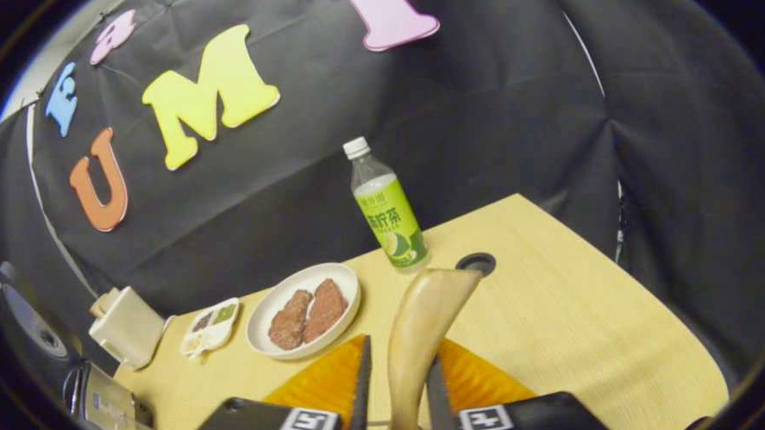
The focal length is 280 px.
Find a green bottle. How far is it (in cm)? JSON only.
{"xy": [386, 207], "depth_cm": 36.2}
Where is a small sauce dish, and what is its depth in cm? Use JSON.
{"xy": [210, 327], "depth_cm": 45.3}
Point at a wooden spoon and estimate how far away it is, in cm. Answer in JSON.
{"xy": [416, 358], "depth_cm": 10.0}
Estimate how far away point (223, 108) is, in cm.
49.2
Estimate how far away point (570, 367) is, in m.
0.174
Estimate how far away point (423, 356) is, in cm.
10.0
